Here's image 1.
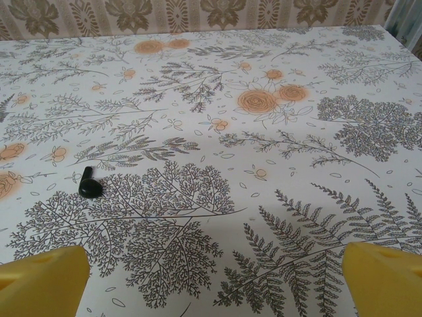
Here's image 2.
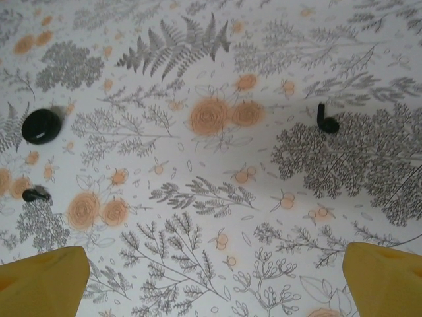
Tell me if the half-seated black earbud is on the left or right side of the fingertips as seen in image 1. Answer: Left.
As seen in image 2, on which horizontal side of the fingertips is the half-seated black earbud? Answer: Right.
